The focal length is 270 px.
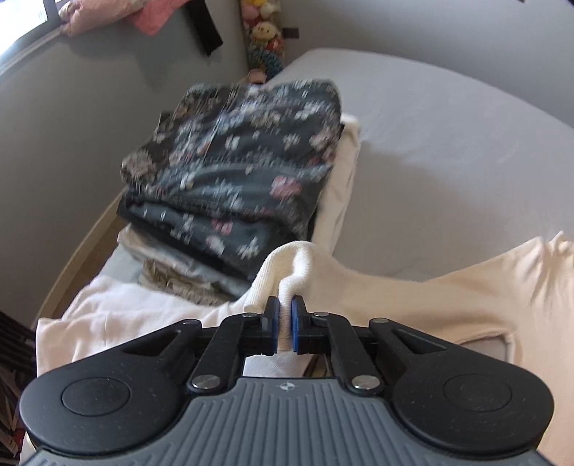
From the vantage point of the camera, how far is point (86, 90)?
759 millimetres

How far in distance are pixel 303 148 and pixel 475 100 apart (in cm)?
76.3

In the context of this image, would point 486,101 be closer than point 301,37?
Yes

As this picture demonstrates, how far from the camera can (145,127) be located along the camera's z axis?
1.137 metres

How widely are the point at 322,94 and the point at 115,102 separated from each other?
1076 millimetres

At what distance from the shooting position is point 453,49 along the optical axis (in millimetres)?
1155

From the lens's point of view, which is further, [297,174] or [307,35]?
[307,35]

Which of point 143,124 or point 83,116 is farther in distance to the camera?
point 143,124

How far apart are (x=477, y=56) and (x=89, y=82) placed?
2083mm

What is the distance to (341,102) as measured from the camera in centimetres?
62.2

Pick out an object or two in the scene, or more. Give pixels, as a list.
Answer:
- white garment (114, 315)

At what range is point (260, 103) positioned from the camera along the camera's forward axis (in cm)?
32.5

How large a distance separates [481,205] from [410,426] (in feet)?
1.646

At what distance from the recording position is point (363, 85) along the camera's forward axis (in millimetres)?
680

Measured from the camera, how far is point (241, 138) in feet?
0.958

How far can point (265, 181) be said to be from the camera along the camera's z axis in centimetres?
25.2

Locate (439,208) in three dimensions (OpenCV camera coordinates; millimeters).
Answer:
(259, -42, 408)

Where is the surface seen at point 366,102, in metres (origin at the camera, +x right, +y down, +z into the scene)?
(0.202, -0.335, 0.616)
